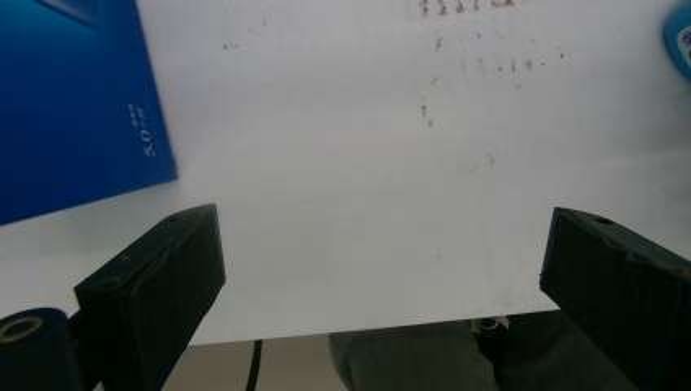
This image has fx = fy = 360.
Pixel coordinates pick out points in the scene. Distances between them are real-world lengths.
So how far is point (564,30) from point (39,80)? 11.8 inches
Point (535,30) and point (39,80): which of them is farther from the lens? Point (535,30)
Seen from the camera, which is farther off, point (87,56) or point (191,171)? Point (191,171)
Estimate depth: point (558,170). 9.9 inches
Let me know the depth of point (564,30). 9.3 inches
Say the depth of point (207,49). 9.6 inches
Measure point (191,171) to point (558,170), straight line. 10.5 inches
